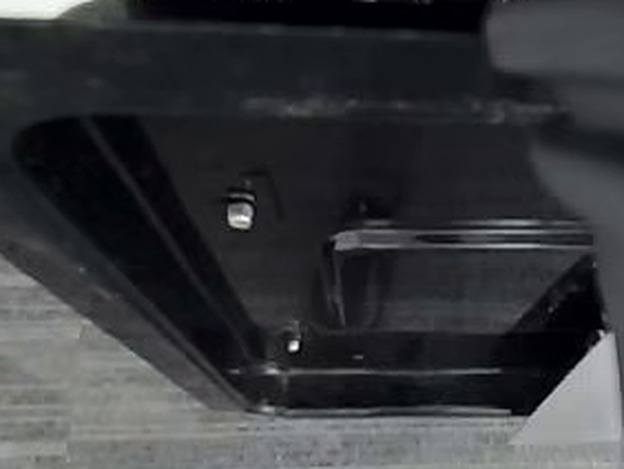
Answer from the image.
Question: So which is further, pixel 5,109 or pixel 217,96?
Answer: pixel 5,109

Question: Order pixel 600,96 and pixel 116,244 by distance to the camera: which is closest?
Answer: pixel 600,96

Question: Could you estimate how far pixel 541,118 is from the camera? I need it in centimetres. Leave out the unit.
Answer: 5.9

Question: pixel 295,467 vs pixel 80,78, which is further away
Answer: pixel 295,467

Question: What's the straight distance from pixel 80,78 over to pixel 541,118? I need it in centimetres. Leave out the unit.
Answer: 4.7

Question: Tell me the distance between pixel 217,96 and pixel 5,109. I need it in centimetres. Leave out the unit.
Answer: 4.3

